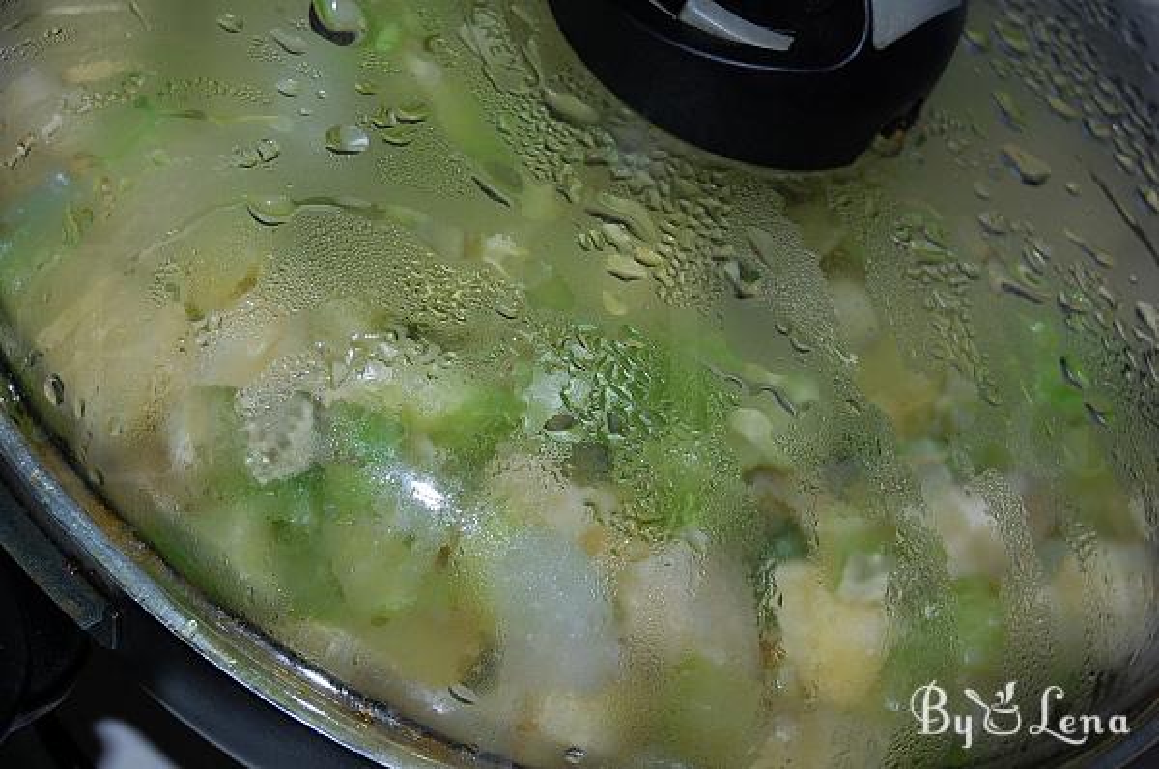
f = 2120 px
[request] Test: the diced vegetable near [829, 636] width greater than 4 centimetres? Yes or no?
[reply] No.
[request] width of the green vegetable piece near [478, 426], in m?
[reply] 0.010 metres.
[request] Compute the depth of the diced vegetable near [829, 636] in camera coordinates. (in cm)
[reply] 34.9 centimetres.
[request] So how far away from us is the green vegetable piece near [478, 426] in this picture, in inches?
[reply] 13.4 inches.
